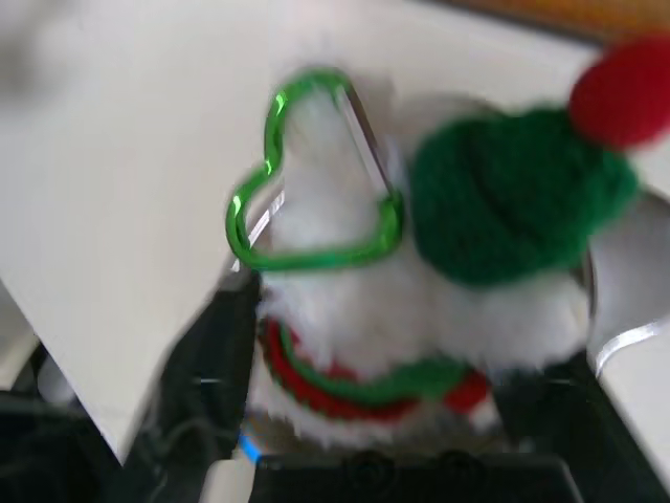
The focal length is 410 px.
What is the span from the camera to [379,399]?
0.097 metres

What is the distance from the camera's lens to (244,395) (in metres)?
0.077

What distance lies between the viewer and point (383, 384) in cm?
9.3

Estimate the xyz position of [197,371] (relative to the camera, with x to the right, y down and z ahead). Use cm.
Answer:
(-2.2, 2.1, 7.1)

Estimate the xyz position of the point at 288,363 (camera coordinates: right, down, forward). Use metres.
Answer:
(-0.009, 0.028, 0.102)

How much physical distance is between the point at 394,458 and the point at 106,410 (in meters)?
0.215

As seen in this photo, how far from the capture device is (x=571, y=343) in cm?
7.2

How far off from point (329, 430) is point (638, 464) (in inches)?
2.55

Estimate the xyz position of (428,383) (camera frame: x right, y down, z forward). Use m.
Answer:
(0.022, 0.029, 0.090)

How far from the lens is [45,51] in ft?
1.079

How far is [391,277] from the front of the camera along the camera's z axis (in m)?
0.082

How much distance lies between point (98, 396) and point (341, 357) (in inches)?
7.74

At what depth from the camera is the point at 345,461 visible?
0.061m

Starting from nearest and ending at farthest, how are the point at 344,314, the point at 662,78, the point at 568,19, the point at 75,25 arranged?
the point at 662,78 → the point at 344,314 → the point at 568,19 → the point at 75,25

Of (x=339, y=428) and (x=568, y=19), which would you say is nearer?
(x=339, y=428)

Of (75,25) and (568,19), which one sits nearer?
(568,19)

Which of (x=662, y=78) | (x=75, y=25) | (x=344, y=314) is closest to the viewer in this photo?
(x=662, y=78)

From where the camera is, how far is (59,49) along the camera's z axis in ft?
1.061

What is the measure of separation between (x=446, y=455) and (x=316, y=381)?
1.66 inches

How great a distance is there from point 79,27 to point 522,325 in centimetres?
38.5

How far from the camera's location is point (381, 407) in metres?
0.098

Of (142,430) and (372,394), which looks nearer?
(142,430)

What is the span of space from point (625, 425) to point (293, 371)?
0.068 metres
